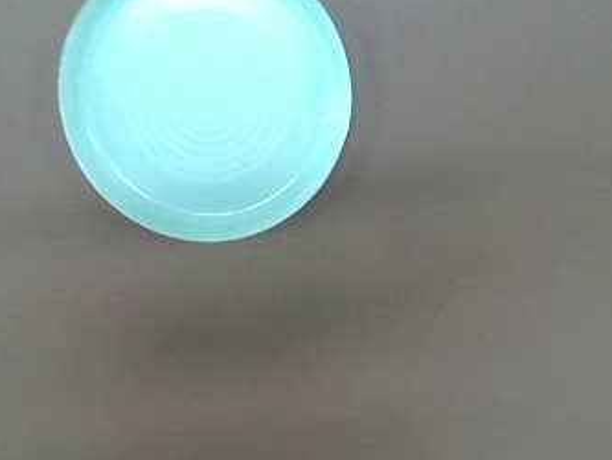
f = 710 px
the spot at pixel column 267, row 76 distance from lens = 467 mm.
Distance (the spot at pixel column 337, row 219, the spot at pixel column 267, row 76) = 108 mm.
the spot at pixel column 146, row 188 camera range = 478 mm.
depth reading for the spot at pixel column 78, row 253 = 492 mm.
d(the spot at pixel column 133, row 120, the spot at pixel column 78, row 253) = 102 mm.
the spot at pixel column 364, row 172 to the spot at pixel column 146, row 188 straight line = 149 mm.
